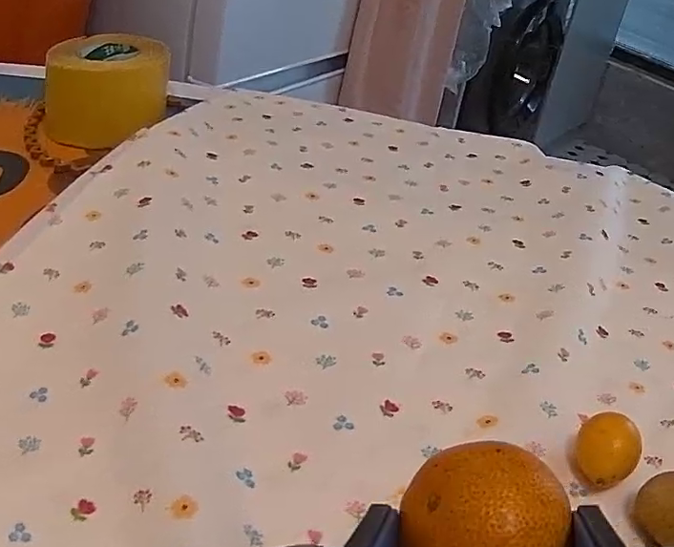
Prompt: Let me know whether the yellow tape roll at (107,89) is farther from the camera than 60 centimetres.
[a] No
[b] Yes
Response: a

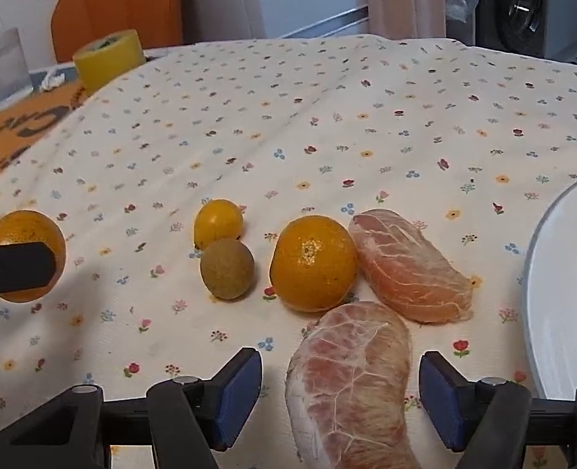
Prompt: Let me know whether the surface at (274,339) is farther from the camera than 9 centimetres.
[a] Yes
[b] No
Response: a

